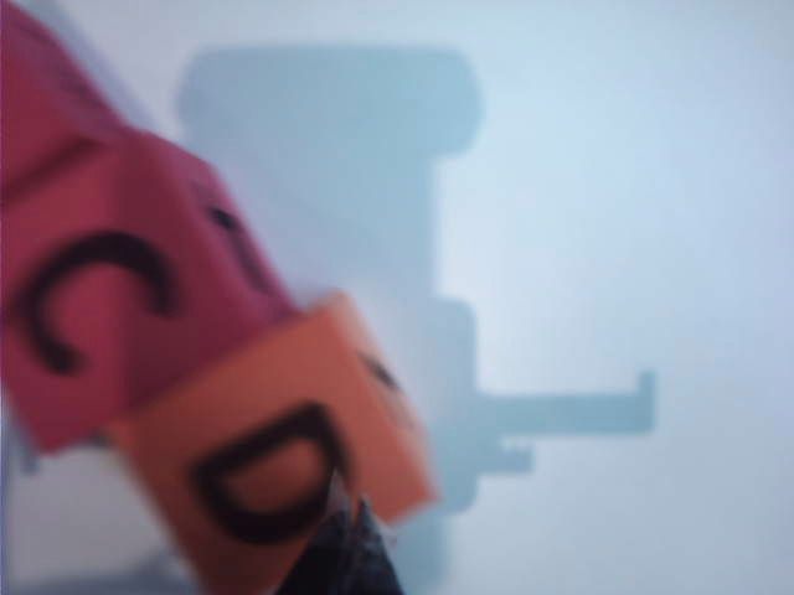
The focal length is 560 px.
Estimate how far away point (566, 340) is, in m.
0.17
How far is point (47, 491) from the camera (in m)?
0.17
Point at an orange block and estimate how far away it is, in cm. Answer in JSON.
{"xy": [236, 453], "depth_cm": 11.5}
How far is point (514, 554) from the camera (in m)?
0.17
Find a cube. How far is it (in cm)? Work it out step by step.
Position in the image: (137, 279)
Opposite edges: (49, 180), (169, 384)
Apparent size = sqrt((169 - 49)^2 + (384 - 180)^2) = 237 px
Real size: about 4.7 cm
Distance from the camera = focal length * real size / apparent size = 560 * 4.7 / 237 = 11.1 cm
